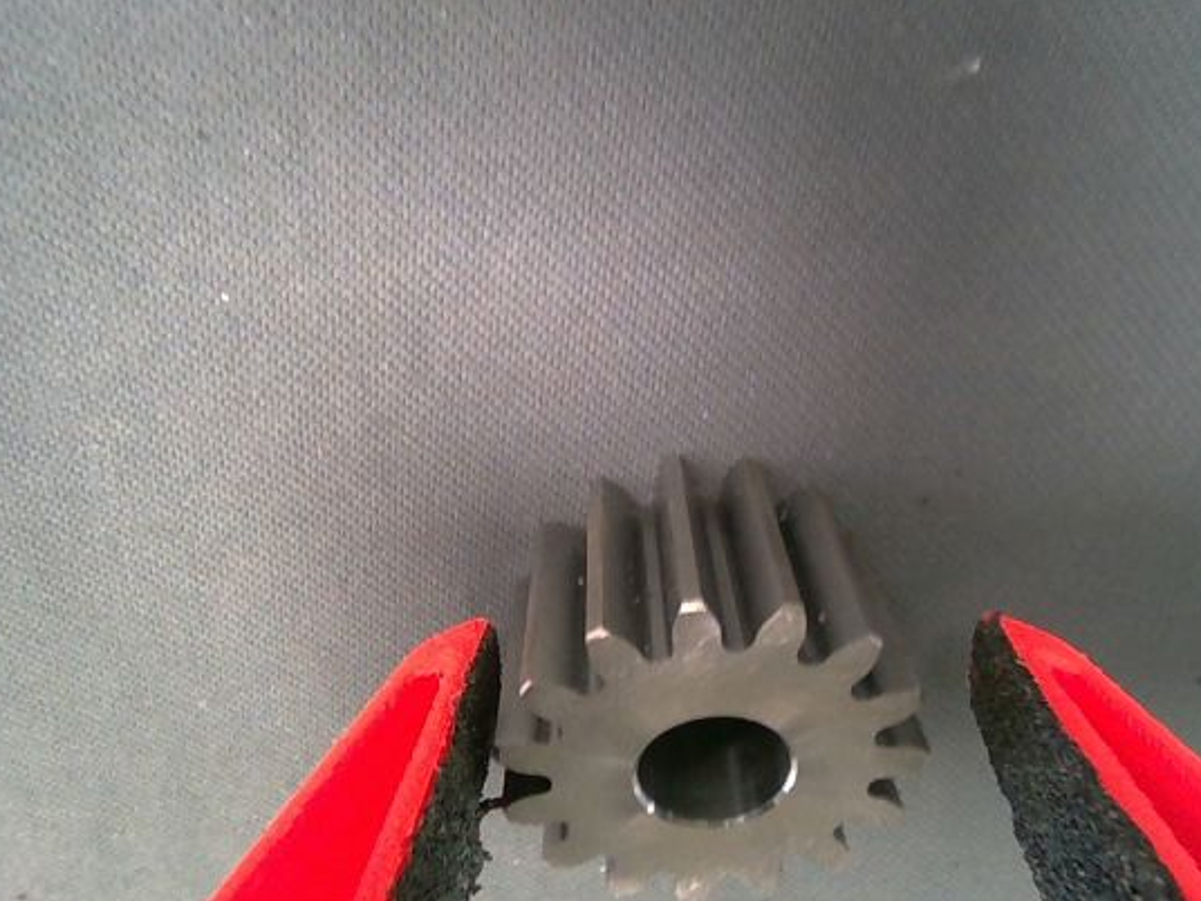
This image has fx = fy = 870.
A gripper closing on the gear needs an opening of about 4 cm.
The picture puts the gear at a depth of 8 cm.
